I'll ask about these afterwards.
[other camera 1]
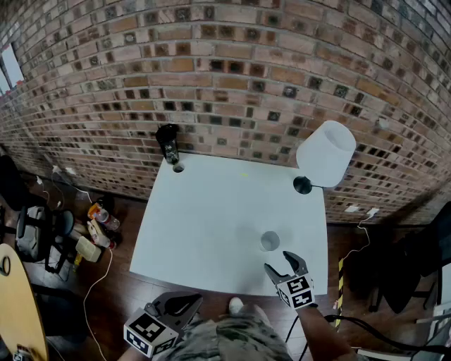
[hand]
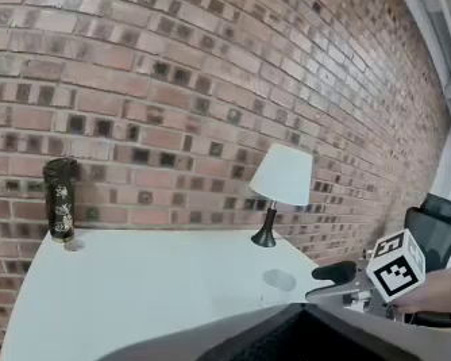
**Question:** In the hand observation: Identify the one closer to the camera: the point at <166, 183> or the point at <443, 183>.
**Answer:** the point at <166, 183>

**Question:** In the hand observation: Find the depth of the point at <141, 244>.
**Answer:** roughly 59.0 cm

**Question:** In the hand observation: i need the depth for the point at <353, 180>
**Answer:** roughly 104.6 cm

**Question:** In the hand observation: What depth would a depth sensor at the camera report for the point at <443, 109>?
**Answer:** roughly 146.1 cm

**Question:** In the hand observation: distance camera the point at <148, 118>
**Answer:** roughly 60.2 cm

